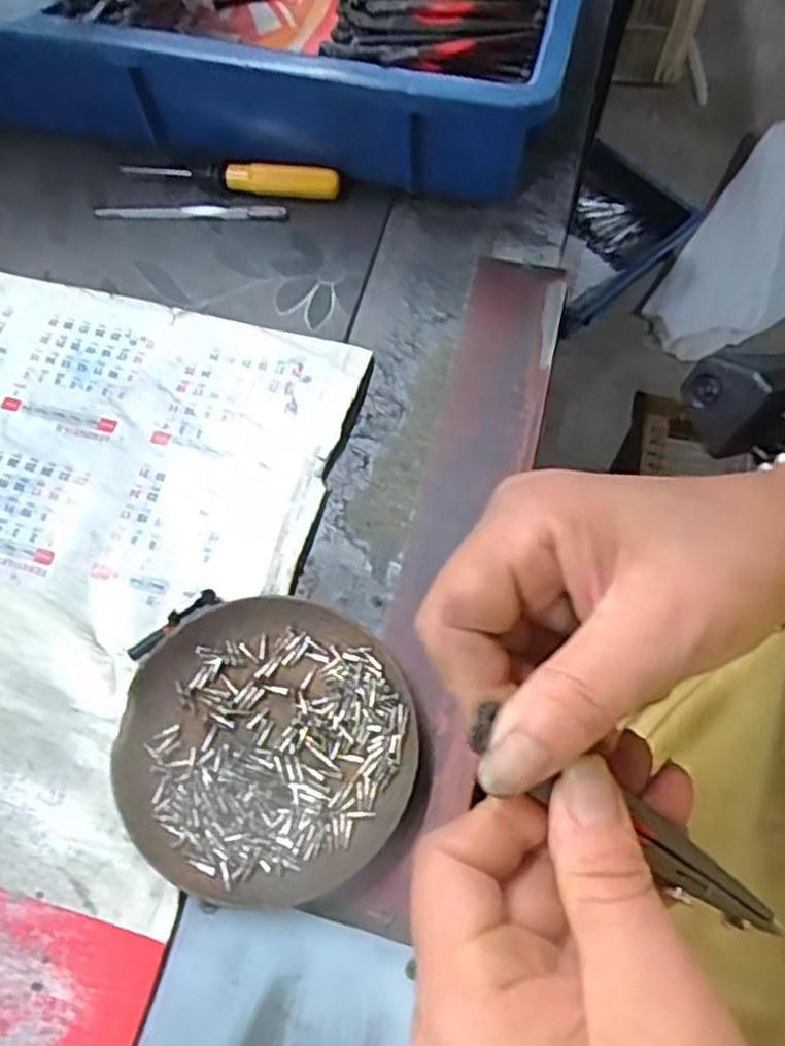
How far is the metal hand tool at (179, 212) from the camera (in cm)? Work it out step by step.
Opposite edges: (93, 213), (287, 213)
Real size parallel to the image plane ≈ 10.9 cm
Apparent size = 287 - 93 = 194 px
Focal length ≈ 780 px
Depth = focal length * real size / apparent size = 780 * 10.9 / 194 = 43.8 cm
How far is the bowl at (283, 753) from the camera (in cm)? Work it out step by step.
Opposite edges: (264, 596), (264, 908)
Real size parallel to the image plane ≈ 12.5 cm
Apparent size = 908 - 596 = 312 px
Depth = focal length * real size / apparent size = 780 * 12.5 / 312 = 31.2 cm
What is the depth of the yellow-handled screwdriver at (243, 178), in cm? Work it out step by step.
Opposite edges: (119, 169), (340, 185)
Real size parallel to the image plane ≈ 12.5 cm
Apparent size = sqrt((340 - 119)^2 + (185 - 169)^2) = 222 px
Depth = focal length * real size / apparent size = 780 * 12.5 / 222 = 43.9 cm
